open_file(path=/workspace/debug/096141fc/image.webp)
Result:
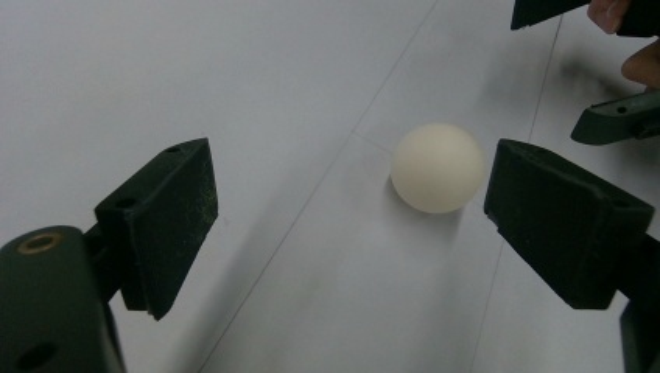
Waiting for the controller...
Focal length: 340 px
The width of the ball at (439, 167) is 1.5 inches.
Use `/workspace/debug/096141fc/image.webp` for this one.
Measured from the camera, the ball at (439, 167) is 5.3 inches away.
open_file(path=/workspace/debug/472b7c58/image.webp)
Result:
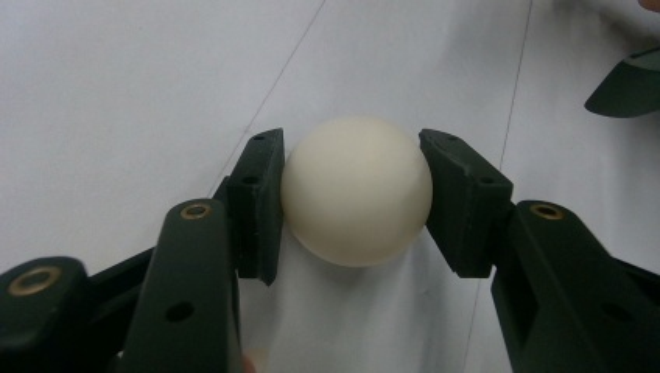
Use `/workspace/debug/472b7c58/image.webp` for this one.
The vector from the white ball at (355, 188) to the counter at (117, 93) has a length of 3.5 inches.
